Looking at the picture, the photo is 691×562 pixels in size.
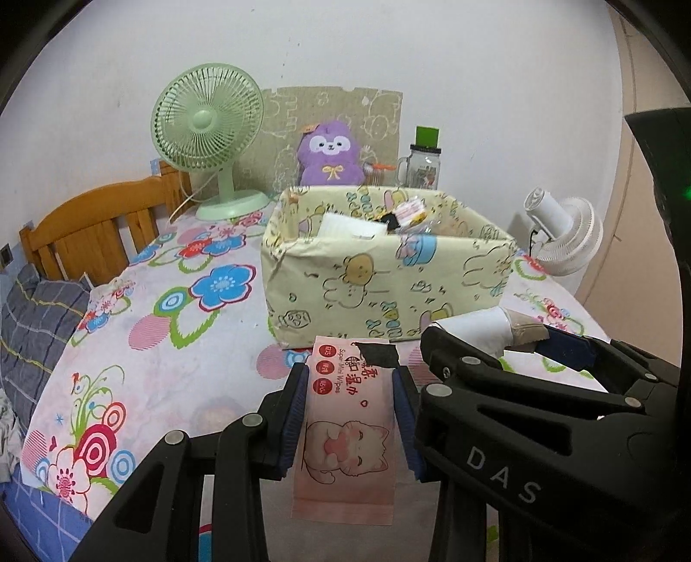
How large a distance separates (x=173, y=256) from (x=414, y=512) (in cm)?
44.6

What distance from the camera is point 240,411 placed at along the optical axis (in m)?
0.169

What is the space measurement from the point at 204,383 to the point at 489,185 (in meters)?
0.865

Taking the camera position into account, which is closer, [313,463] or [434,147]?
[313,463]

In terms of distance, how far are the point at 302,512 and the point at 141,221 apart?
821 mm

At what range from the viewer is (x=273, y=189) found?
0.634 meters

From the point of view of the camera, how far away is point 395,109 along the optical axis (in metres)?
0.542

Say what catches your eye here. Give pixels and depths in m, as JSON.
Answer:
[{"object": "desk fan", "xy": [207, 125], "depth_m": 0.329}, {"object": "wet wipes pack", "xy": [346, 415], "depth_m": 0.103}]

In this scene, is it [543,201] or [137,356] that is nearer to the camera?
[137,356]

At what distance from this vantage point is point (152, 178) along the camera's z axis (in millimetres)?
503

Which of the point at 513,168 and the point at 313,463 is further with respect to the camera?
the point at 513,168

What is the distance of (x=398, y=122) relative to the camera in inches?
22.22

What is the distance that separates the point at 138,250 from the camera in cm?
61.8

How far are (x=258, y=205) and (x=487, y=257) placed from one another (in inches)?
19.08

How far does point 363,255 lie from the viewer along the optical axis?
0.163 meters

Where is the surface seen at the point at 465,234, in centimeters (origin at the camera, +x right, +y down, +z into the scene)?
(12.0, -6.9, 24.7)

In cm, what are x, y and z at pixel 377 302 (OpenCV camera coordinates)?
(2.1, 0.1, 19.0)

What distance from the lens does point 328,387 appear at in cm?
11.3
